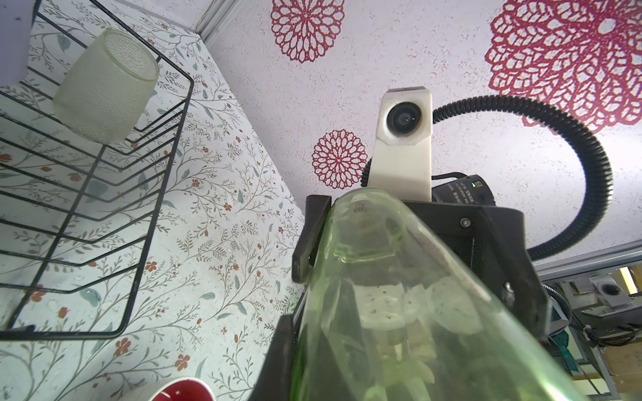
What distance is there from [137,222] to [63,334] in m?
0.196

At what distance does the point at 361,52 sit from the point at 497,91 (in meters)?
0.323

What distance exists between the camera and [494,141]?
0.537m

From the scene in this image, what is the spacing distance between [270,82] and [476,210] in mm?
677

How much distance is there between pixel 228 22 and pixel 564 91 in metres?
0.850

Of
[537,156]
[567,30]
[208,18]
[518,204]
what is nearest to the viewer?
[567,30]

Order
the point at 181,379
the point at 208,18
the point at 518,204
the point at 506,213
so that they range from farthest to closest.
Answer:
1. the point at 208,18
2. the point at 518,204
3. the point at 181,379
4. the point at 506,213

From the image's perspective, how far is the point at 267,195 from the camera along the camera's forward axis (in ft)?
1.945

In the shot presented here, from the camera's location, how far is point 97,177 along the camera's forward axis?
29.9 centimetres

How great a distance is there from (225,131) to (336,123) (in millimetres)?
310

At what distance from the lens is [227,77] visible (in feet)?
2.416

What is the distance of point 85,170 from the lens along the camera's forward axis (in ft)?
0.955

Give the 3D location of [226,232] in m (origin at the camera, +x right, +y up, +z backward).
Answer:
(-0.147, -0.061, -0.436)

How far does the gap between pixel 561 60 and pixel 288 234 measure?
0.681 meters

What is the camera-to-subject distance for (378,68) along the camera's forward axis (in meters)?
0.576

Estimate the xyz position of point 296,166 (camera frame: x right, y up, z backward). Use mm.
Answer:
(-19, 100, -740)

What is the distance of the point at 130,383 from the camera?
0.245m

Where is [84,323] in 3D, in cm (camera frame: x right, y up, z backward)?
(-22.8, -12.4, -23.5)

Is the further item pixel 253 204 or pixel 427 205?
pixel 253 204

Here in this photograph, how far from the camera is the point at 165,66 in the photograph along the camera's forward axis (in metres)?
0.491

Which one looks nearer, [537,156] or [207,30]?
[537,156]

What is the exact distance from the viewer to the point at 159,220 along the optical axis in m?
0.343

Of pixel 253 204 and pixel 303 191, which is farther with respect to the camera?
pixel 303 191
